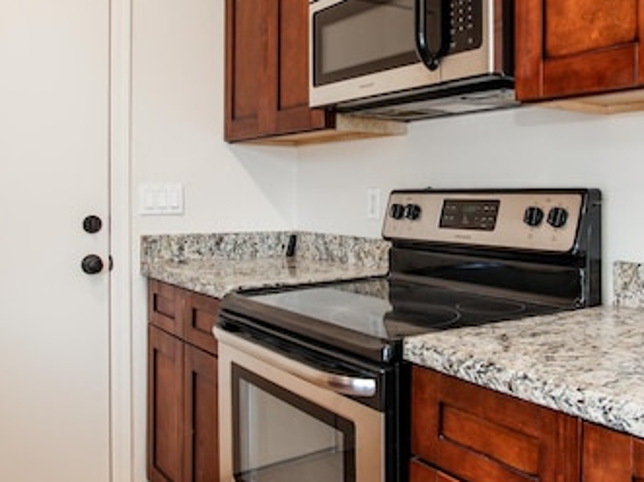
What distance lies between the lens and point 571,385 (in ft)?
3.20

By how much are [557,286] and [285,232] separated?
4.88 ft

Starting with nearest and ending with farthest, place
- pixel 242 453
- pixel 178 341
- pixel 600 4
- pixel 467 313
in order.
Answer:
pixel 600 4
pixel 467 313
pixel 242 453
pixel 178 341

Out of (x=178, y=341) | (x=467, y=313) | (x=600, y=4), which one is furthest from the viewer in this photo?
(x=178, y=341)

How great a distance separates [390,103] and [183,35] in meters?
1.11

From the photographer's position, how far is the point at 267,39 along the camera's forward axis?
7.88 ft

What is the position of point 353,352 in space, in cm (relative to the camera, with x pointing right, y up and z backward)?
(6, -21, -137)

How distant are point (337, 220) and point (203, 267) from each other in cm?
54

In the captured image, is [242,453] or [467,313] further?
[242,453]

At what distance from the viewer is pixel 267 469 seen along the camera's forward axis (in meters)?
1.78

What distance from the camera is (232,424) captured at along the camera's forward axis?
1.93 m

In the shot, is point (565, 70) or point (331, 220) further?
point (331, 220)

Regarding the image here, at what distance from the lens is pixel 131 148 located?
8.52 feet

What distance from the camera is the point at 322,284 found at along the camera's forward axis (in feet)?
6.75

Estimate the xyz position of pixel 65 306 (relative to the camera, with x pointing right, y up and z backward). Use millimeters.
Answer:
(-884, -219, -2534)

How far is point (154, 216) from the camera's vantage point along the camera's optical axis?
8.71 feet

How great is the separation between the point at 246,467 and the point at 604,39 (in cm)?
136

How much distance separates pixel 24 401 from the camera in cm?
249

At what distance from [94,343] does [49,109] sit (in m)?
0.83

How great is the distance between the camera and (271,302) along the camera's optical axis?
179cm

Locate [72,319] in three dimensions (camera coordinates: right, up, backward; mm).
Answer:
(-861, -268, -2550)

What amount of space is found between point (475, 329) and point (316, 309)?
44cm

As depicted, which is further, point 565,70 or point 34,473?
point 34,473
